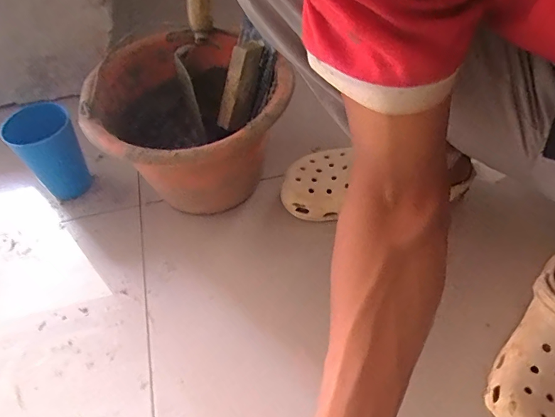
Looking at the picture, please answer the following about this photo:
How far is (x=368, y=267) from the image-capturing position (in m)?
0.328

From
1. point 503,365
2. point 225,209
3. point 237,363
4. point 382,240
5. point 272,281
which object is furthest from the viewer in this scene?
point 225,209

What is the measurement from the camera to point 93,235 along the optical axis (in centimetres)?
57.3

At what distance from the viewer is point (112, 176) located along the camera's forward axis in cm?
69.1

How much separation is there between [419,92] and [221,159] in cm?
25.3

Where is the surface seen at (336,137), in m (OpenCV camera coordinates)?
(0.092, -0.112, 0.665)

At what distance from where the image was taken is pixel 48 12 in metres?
0.579

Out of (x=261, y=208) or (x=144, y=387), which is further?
(x=261, y=208)

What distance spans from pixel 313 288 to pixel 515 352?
217 millimetres

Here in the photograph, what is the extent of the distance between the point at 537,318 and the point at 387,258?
0.211 meters

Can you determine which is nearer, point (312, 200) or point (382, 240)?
point (382, 240)

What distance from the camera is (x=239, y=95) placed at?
531 millimetres

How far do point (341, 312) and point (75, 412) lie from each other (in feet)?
0.979

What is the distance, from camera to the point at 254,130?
45.4cm

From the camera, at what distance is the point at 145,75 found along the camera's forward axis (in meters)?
0.570

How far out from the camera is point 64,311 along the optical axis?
498mm

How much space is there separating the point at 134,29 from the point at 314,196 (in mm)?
488

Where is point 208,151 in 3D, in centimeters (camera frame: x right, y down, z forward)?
(-7.2, -6.0, 44.2)

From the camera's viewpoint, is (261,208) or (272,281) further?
(261,208)

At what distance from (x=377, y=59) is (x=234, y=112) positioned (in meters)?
0.306

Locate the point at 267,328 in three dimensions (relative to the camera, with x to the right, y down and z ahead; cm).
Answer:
(-1.1, 14.1, 49.5)

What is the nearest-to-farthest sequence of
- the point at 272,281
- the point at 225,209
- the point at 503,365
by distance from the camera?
the point at 503,365 → the point at 272,281 → the point at 225,209

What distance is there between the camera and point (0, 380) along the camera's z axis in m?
0.452
